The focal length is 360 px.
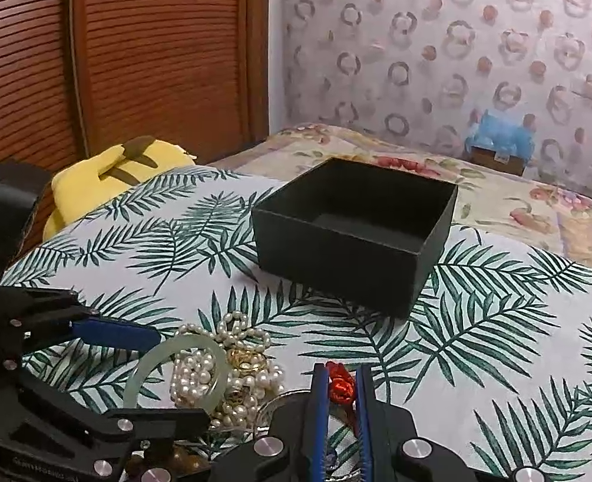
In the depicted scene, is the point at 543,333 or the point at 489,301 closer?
the point at 543,333

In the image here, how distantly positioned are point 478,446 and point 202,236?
0.29 m

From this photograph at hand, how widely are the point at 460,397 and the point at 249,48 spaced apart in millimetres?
1445

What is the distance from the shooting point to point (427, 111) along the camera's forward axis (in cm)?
193.6

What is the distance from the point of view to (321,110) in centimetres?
226.7

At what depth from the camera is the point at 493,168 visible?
164.8 cm

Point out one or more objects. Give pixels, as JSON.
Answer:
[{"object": "black box", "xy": [356, 237]}]

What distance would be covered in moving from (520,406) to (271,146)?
1.29 m

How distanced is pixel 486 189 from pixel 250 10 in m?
1.11

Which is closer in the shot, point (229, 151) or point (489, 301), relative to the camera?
point (489, 301)

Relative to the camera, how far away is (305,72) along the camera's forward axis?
218.5 cm

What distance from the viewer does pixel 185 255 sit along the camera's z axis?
32.3cm

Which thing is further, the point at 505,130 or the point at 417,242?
the point at 505,130

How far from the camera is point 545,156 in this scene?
164.9 cm

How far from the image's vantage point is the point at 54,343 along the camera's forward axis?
171 mm

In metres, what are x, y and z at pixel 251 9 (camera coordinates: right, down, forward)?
(-0.201, -0.918, 1.218)

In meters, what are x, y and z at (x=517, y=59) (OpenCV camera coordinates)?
(1.145, -1.039, 1.530)

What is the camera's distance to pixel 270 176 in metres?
1.13
